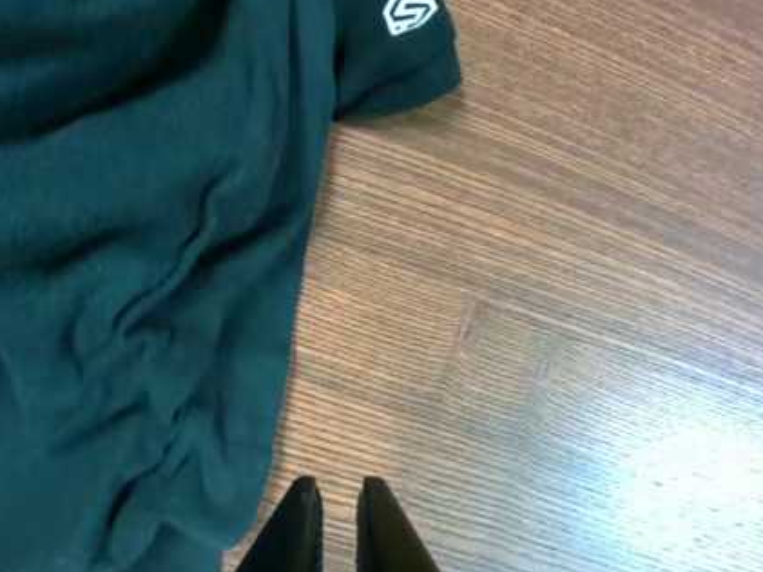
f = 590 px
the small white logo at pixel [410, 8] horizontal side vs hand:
right
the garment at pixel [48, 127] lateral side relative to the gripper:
left
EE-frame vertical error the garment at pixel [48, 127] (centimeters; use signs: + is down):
-4.7
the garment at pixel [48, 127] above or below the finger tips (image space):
above
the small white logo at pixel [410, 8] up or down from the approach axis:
up
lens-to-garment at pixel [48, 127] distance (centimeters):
14.3
